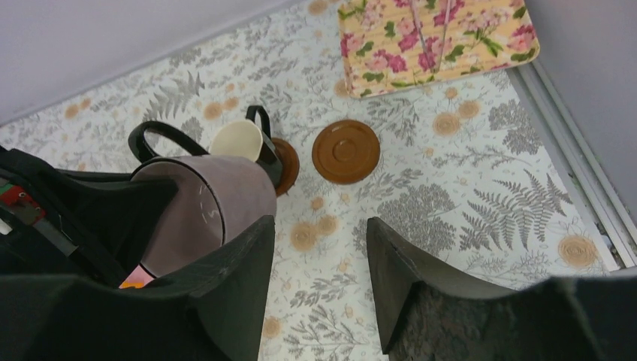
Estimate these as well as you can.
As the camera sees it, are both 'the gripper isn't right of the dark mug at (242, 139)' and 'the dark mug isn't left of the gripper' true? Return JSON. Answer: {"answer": "no"}
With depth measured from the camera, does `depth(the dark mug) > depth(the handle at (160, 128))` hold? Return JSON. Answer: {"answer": "yes"}
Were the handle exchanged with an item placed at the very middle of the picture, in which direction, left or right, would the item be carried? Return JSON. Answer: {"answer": "left"}
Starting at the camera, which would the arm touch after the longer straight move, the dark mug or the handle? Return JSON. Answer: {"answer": "the dark mug"}
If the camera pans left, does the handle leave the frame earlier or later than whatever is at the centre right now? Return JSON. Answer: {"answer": "later"}
